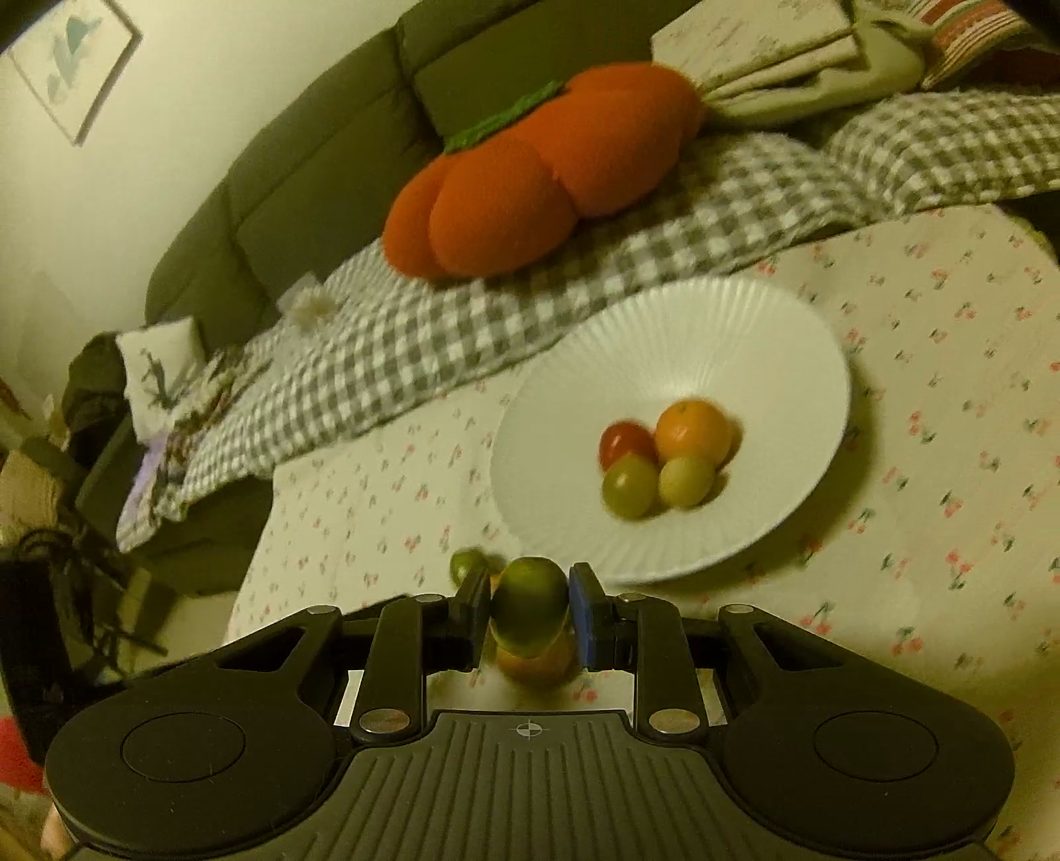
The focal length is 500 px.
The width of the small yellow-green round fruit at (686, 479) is 1 inch.
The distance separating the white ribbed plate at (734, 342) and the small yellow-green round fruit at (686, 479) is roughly 4 inches.
